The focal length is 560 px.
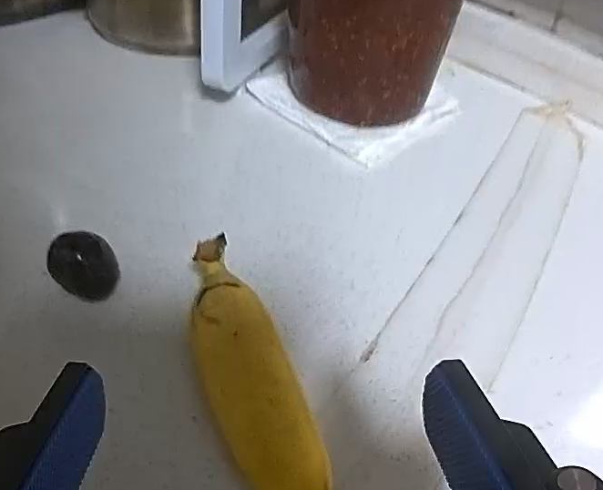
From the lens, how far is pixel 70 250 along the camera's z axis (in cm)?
20.4

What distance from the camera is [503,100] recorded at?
0.365 metres

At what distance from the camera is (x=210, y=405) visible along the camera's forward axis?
0.192 metres

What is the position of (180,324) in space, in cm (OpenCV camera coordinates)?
(-4.7, 3.1, 21.5)

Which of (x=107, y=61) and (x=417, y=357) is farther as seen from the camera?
(x=107, y=61)

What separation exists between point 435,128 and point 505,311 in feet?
0.449

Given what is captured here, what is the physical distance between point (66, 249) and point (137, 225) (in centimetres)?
4.9

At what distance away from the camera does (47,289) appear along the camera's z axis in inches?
8.57

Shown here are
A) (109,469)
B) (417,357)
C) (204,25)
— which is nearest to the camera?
(109,469)

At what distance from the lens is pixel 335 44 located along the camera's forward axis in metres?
0.280

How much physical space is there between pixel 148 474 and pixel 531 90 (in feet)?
1.160

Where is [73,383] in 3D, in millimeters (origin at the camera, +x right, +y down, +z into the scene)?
(-43, 27, 98)

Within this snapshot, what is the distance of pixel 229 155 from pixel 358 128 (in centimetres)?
7.7

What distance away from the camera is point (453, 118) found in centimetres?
34.0

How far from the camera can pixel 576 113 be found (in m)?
0.364

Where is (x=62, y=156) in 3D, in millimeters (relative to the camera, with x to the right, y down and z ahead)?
(-127, -47, 278)

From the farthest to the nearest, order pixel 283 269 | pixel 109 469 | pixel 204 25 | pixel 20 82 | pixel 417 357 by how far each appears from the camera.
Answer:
pixel 20 82, pixel 204 25, pixel 283 269, pixel 417 357, pixel 109 469

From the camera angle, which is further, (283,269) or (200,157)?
(200,157)

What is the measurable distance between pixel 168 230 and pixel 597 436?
0.674 ft

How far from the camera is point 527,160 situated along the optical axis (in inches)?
12.54

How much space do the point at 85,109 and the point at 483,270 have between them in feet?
0.781

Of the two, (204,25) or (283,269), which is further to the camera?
(204,25)

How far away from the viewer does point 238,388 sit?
0.173 meters
